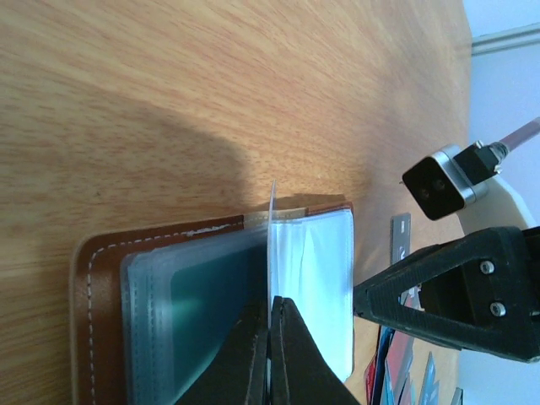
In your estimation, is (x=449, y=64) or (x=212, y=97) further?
(x=449, y=64)

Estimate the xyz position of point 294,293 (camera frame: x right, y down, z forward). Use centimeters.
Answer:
(1.1, 4.0, 14.0)

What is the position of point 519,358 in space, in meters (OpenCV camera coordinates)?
(0.119, 0.075, 0.155)

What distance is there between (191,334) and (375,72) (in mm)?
214

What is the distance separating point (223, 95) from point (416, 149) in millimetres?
272

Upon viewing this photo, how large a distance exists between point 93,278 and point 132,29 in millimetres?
65

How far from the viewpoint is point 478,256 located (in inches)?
6.71

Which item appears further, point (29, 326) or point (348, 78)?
point (348, 78)

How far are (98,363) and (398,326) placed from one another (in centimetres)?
14.5

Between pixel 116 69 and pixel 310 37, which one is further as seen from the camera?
pixel 310 37

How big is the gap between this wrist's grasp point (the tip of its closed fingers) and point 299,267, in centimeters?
4.9

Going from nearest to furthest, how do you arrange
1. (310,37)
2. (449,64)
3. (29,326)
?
(29,326) < (310,37) < (449,64)

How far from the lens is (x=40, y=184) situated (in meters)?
0.072

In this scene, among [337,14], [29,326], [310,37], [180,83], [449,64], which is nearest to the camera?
[29,326]

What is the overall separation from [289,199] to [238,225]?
0.124ft

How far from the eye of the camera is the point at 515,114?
64.6 cm

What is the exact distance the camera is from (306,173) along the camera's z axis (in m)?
0.163

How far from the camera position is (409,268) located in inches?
6.90

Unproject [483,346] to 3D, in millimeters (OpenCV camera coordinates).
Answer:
(105, 71, 160)

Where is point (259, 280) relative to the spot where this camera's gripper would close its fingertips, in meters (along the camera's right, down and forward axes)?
(-0.004, -0.004, 0.027)

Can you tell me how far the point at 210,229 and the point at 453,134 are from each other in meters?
0.522

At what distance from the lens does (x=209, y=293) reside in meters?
0.103

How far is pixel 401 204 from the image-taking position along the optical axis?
294mm

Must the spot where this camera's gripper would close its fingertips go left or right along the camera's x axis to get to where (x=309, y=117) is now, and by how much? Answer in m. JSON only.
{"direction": "right", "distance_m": 0.020}

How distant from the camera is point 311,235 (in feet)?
0.489

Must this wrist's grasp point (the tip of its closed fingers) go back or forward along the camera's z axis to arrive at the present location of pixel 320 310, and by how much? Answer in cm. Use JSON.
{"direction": "forward", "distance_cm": 6.2}

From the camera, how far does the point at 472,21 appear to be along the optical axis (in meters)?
0.617
